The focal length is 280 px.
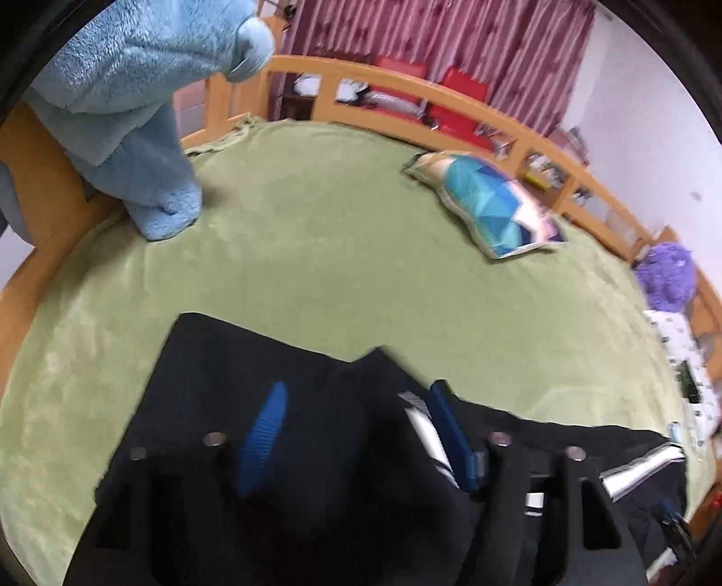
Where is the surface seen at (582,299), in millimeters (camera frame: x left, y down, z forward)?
(-530, -34, 494)

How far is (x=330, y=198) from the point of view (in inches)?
18.06

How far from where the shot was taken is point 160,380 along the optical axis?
0.623 feet

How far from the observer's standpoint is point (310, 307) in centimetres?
29.2

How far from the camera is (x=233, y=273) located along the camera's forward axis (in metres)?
0.297

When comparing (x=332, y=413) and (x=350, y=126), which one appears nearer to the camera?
(x=332, y=413)

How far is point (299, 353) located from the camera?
0.245 meters

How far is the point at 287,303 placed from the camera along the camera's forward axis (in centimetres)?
28.8

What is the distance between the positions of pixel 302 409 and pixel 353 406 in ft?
0.136

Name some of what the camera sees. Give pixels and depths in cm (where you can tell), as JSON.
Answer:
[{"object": "clutter", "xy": [388, 97], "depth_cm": 131.0}, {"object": "pants", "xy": [252, 373], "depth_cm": 21.8}, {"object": "bed rail", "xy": [450, 97], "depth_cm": 61.9}, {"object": "blue plush toy", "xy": [131, 90]}]

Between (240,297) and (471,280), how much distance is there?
0.325 metres

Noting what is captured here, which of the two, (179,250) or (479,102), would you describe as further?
(479,102)

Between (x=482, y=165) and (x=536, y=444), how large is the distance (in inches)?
22.77

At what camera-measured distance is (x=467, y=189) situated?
18.93 inches

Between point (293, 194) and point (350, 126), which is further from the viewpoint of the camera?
point (350, 126)

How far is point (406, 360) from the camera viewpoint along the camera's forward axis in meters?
0.276

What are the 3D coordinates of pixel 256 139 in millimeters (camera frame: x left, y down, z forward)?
(267, -466, 602)

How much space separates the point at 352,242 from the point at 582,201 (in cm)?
224.1
